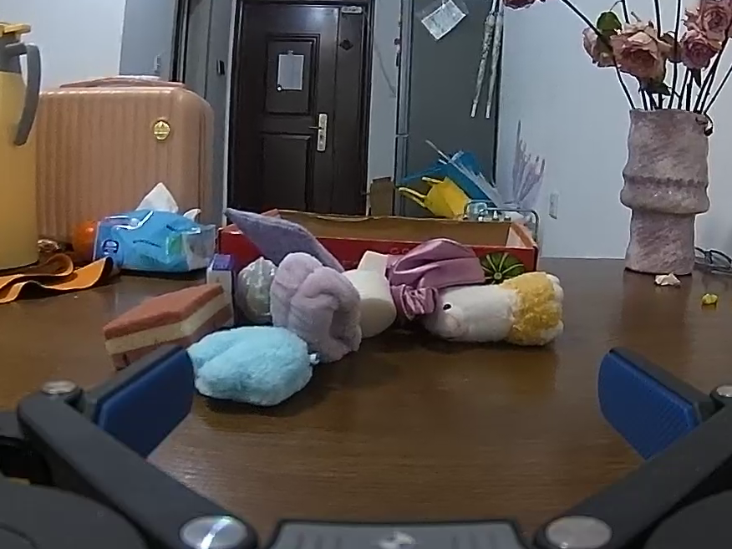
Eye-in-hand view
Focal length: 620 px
The object referred to as the lilac plush at 319,304 is roughly 3 inches long.
From the image, the width of the lilac plush at 319,304 is estimated at 2 inches.
The camera is separated from the pink scrunchie at 436,275 by 21 inches.
Given the white-and-yellow plush at 503,310 and the light blue plush at 252,364, the farther one from the lens is the white-and-yellow plush.
The vector from the pink scrunchie at 436,275 to the brown layered sponge at 169,322 has a length of 9 inches.
